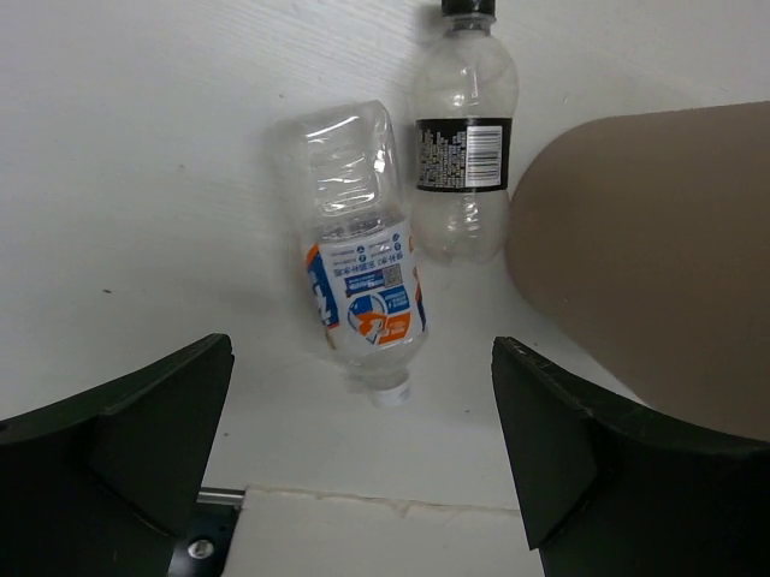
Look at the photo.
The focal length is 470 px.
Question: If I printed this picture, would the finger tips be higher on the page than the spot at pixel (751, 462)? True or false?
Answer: True.

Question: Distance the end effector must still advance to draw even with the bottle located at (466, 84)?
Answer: It's 6.7 in.

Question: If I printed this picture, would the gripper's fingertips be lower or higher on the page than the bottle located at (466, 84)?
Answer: In the picture, the gripper's fingertips appear lower than the bottle located at (466, 84).

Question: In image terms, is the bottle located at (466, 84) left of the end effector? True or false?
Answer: false

